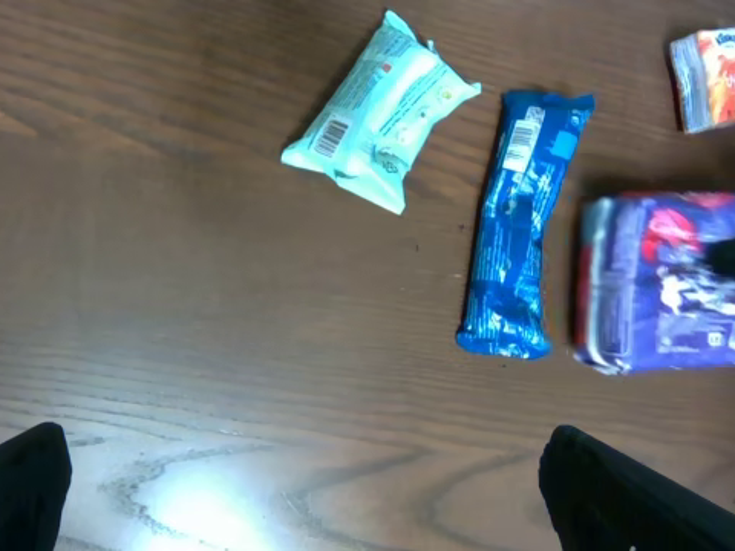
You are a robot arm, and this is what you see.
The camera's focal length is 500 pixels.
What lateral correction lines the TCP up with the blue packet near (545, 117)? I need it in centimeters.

Should be 16.8 centimeters to the right.

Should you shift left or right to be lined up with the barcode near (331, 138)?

Right for the barcode near (331, 138).

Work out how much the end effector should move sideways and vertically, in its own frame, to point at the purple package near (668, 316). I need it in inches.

It's 9.7 inches to the right and 3.9 inches down in the gripper's frame.

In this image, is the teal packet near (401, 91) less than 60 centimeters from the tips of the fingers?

Yep

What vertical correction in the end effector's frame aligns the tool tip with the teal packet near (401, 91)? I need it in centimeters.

The up/down offset of the teal packet near (401, 91) from the tool axis, in the gripper frame, is 3.9 centimeters up.

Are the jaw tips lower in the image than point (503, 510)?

Nope.

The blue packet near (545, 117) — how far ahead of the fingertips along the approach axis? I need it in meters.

The blue packet near (545, 117) is 0.286 meters ahead.

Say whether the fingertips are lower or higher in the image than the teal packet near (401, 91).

The fingertips are lower in the image.

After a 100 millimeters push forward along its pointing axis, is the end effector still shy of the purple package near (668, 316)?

Yep

